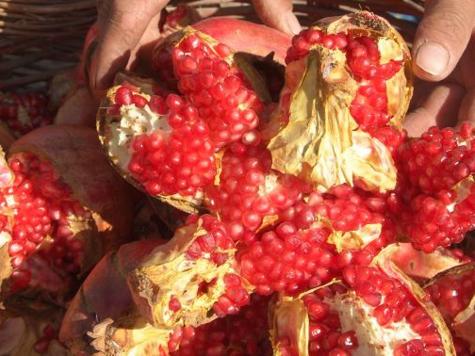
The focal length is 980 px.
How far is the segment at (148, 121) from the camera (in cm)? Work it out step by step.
Edge pixels: (125, 74), (182, 211)
True size ≈ 7.7 cm
Size in pixels = √((182 − 125)² + (211 − 74)²) = 148 px
Distance from the camera = focal length × true size ÷ size in pixels = 980 × 7.7 ÷ 148 = 51.0 cm
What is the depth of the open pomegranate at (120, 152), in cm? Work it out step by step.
Edge pixels: (123, 74), (179, 210)
True size ≈ 7.5 cm
Size in pixels = √((179 − 123)² + (210 − 74)²) = 147 px
Distance from the camera = focal length × true size ÷ size in pixels = 980 × 7.5 ÷ 147 = 50.0 cm
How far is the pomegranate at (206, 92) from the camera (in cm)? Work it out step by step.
Edge pixels: (169, 35), (253, 138)
True size ≈ 6.9 cm
Size in pixels = √((253 − 169)² + (138 − 35)²) = 133 px
Distance from the camera = focal length × true size ÷ size in pixels = 980 × 6.9 ÷ 133 = 50.8 cm
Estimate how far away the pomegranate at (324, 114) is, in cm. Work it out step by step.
Edge pixels: (367, 12), (368, 191)
True size ≈ 9.0 cm
Size in pixels = √((368 − 367)² + (191 − 12)²) = 179 px
Distance from the camera = focal length × true size ÷ size in pixels = 980 × 9.0 ÷ 179 = 49.3 cm
